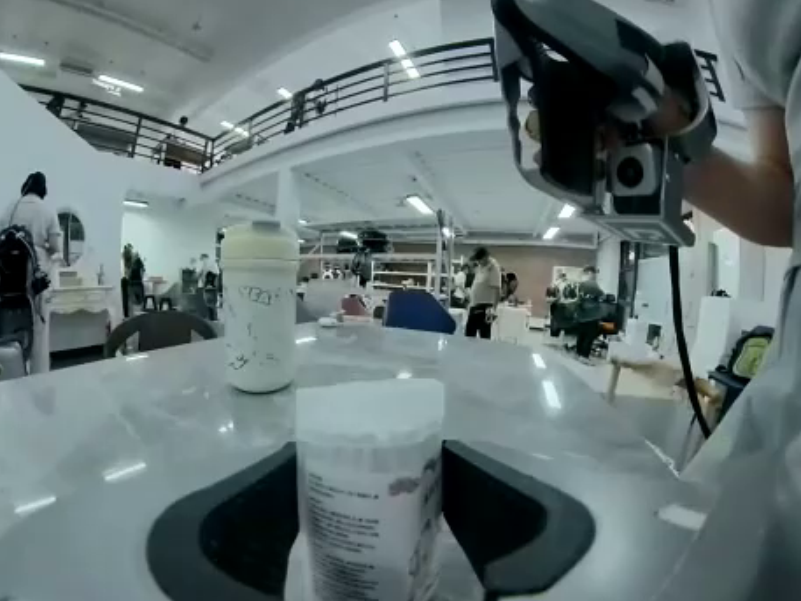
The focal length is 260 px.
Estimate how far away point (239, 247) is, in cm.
24.7
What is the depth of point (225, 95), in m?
4.564
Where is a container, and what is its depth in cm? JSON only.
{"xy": [256, 253], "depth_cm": 25.0}
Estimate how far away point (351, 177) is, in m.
3.985
